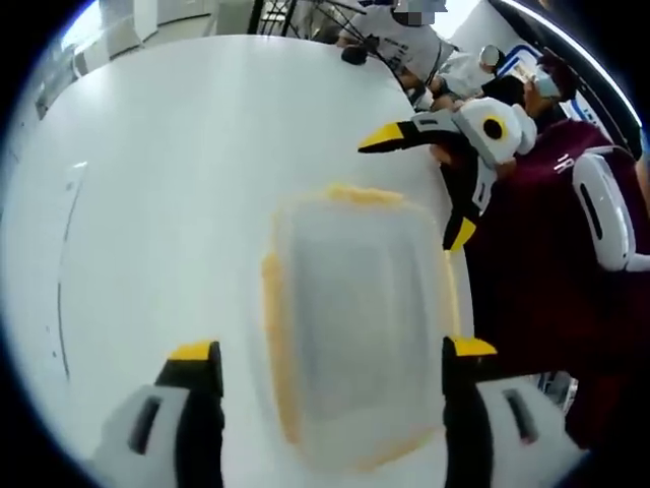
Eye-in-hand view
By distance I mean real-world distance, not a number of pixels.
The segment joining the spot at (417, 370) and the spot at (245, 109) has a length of 412 mm.
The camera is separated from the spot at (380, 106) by 335 mm.
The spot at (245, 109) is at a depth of 242 mm.
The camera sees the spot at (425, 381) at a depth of 206 mm.
